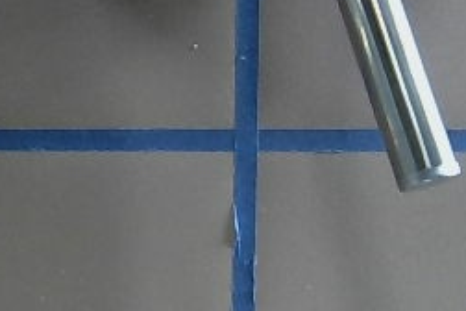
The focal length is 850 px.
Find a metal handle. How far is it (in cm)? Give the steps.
Pixel: (405, 113)
Edge pixels: (355, 52), (411, 33)
Apparent size = √((411 − 355)² + (52 − 33)²) = 59 px
Physical size ≈ 1.8 cm
Depth = focal length × physical size / apparent size = 850 × 1.8 / 59 = 25.9 cm
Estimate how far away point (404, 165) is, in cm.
25.8
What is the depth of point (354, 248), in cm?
36.9
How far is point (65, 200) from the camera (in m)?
0.378
